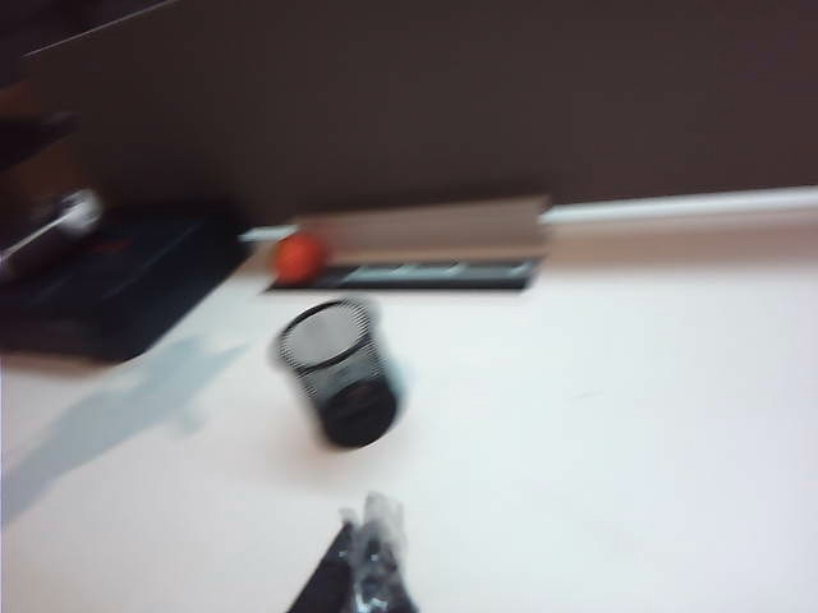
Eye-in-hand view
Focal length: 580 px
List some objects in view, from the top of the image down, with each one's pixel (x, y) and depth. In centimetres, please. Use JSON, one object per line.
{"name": "red ball", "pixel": [298, 257], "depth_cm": 76.0}
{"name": "black mesh cup", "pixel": [330, 348], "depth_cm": 52.4}

